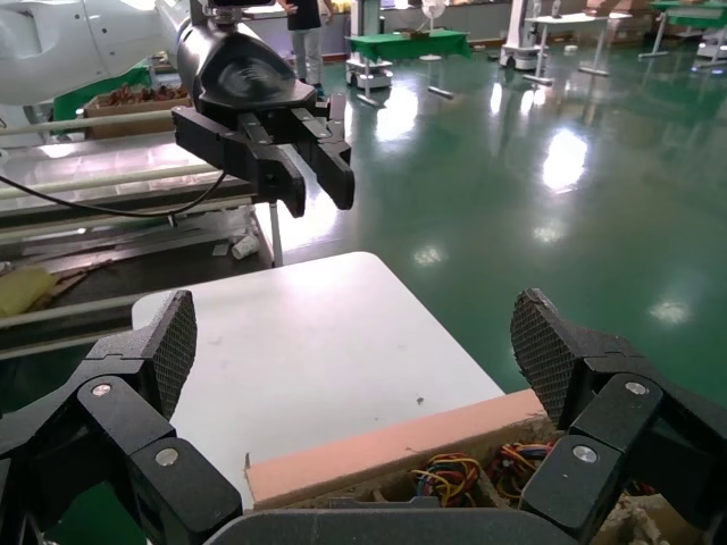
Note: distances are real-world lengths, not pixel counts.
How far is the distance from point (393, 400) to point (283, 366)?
0.692 ft

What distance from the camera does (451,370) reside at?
2.952ft

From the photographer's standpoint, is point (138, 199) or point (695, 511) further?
point (138, 199)

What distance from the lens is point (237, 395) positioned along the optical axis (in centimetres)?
83.1

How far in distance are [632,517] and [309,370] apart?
1.891 feet

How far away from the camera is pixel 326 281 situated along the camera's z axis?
1.145 m

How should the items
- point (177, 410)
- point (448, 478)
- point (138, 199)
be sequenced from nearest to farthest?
1. point (448, 478)
2. point (177, 410)
3. point (138, 199)

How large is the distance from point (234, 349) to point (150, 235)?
3.987 ft

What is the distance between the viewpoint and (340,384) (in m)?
0.864

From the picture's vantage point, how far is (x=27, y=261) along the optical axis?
175.0 cm

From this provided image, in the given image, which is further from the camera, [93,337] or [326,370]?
[93,337]

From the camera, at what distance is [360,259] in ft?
4.030

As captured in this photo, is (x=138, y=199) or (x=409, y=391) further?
(x=138, y=199)

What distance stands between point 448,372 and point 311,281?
1.311 feet

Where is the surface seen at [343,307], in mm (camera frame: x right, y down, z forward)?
(-45, 74, 1059)

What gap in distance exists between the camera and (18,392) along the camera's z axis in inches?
70.43

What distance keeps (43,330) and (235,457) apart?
104.4 centimetres

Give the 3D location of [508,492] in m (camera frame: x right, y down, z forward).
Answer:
(0.124, 0.190, 0.436)

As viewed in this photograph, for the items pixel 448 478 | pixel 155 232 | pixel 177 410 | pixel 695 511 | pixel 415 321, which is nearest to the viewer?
pixel 695 511

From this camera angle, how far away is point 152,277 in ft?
5.558

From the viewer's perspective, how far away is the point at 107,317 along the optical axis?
1.478m

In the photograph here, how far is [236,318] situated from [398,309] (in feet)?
1.109

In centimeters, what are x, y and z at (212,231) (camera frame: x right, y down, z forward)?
(-61.2, -16.8, 196.5)
